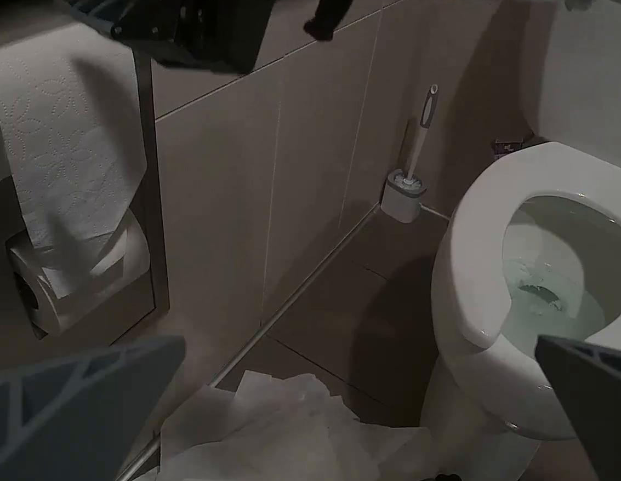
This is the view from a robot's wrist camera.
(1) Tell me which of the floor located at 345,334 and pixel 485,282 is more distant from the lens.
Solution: That would be the floor located at 345,334.
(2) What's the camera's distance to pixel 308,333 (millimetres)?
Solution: 1136 millimeters from the camera.
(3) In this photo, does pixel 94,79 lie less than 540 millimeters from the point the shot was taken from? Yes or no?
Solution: Yes
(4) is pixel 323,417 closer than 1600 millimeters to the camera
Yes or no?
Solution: Yes
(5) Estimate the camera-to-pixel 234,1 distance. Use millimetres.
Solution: I'd say 208 millimeters.
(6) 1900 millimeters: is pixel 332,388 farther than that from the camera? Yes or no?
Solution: No
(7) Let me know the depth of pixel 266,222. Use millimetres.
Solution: Depth: 912 millimeters.
